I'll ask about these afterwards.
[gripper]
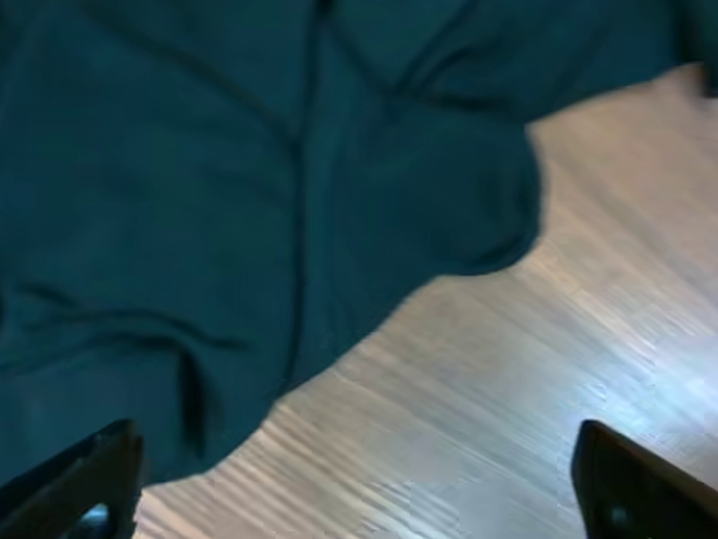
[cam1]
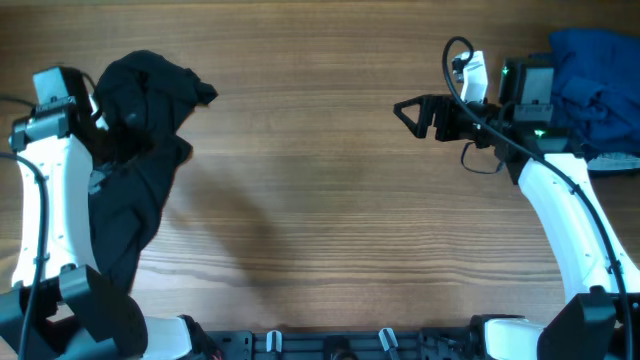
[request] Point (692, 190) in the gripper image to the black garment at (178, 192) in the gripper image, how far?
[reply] 9.5 in
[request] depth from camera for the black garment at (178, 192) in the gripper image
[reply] 7.7 in
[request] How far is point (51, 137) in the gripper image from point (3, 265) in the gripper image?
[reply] 2.2 in
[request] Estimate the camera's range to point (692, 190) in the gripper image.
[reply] 9.6 in
